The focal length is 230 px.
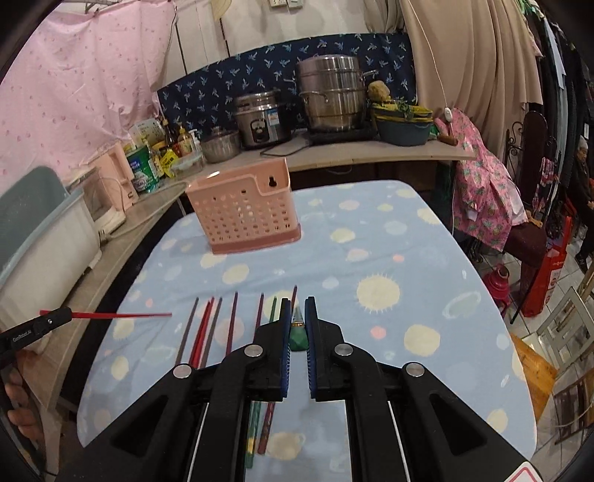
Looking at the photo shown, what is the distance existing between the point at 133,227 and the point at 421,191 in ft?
3.389

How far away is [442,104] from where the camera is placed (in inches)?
32.55

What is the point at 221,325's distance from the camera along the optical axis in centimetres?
31.0

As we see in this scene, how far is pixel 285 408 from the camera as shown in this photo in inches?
8.10

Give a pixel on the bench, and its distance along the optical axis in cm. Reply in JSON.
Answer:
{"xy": [427, 281], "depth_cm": 29.6}

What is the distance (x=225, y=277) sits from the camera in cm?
38.7

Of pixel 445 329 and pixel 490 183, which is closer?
pixel 445 329

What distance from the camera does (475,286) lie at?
0.865 feet

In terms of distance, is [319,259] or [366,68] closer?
[319,259]

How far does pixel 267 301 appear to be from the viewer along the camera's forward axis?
33.1 cm

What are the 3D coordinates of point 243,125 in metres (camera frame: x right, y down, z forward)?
(-0.239, -0.542, 0.880)

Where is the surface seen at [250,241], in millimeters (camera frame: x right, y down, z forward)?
(-90, -15, 430)

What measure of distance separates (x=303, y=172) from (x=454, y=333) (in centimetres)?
64.3

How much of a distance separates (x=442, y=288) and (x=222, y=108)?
1305 millimetres

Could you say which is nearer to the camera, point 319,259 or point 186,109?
point 319,259

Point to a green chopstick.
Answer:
(298, 332)

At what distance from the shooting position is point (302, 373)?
23.7 centimetres

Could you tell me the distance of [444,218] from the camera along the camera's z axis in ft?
2.881

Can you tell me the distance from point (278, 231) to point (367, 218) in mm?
178
